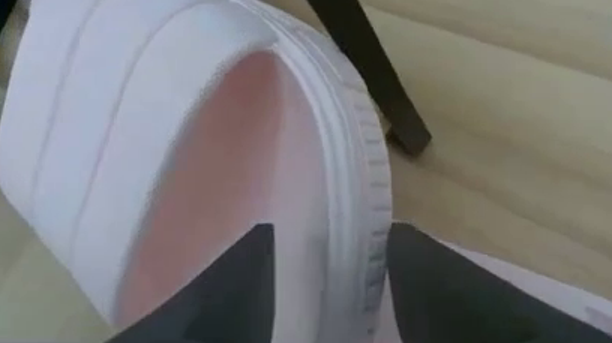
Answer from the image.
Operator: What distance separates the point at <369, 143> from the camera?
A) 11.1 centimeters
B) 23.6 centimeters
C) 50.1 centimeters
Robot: A) 11.1 centimeters
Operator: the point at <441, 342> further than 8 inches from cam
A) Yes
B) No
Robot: B) No
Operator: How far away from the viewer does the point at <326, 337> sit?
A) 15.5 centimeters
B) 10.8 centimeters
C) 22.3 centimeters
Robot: B) 10.8 centimeters
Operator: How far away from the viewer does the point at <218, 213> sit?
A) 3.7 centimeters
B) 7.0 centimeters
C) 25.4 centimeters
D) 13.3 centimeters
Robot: D) 13.3 centimeters
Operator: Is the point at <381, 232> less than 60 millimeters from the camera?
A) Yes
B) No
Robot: B) No
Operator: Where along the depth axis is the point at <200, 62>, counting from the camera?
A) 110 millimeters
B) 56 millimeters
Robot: A) 110 millimeters
